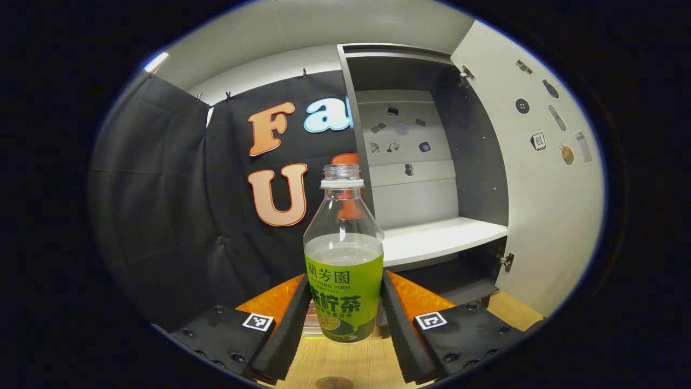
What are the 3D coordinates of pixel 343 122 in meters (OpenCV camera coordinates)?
(-0.005, -0.392, 0.758)

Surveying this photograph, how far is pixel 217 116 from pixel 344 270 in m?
1.225

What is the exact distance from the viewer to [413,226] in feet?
1.751

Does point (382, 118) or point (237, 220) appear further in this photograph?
point (237, 220)

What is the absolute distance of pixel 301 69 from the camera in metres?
0.850

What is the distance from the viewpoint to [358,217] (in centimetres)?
11.0

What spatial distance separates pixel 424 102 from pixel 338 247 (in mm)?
749

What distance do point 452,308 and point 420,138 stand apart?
25.33 inches

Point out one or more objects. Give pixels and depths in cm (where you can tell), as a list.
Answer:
- coaster (333, 382)
- worktop (346, 365)
- green-labelled tea bottle (344, 270): 9.4 cm

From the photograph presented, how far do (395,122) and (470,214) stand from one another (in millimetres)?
470

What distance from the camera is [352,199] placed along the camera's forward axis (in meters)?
0.113

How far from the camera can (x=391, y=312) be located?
0.081 m

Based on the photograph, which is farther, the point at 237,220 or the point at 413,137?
the point at 237,220

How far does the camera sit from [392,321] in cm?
7.5

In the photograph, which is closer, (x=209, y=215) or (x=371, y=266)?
(x=371, y=266)

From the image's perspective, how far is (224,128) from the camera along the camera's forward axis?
769 millimetres

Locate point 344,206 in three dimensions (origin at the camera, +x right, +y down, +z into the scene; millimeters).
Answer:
(0, 8, 111)

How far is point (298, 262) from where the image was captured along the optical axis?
31.48 inches
